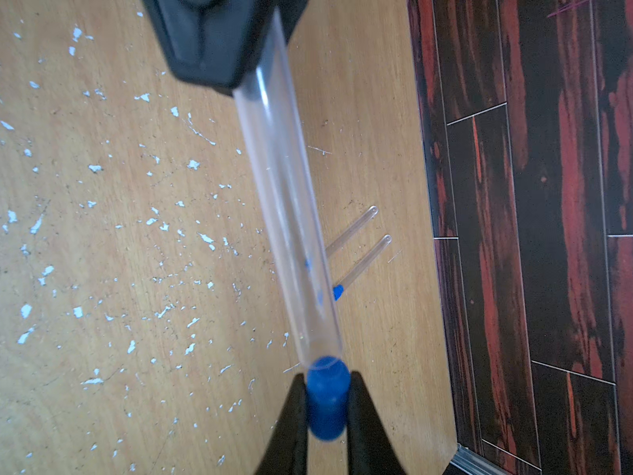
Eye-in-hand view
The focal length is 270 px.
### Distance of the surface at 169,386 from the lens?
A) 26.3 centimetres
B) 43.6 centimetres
A)

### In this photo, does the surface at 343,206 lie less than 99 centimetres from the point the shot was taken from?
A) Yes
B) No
A)

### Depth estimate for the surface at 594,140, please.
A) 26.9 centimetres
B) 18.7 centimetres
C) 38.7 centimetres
C)

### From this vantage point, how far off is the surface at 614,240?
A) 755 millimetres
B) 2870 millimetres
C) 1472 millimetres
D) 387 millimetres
D)

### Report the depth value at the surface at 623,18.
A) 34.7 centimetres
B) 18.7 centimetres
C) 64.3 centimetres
A)

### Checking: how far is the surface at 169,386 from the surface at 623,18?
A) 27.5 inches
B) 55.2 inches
A)

